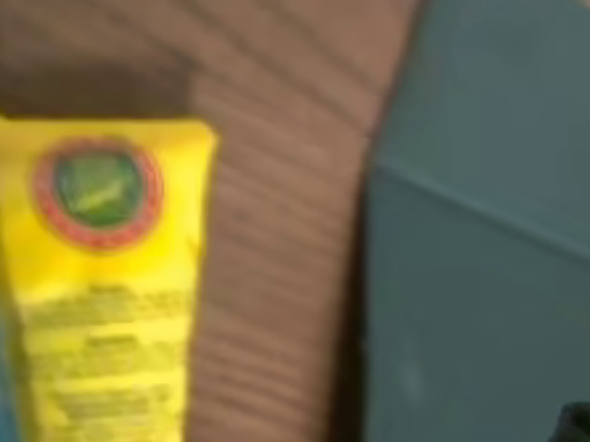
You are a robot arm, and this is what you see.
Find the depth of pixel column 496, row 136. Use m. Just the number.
0.288

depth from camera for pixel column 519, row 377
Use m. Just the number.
0.284

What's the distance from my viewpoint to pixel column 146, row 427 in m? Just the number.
0.183

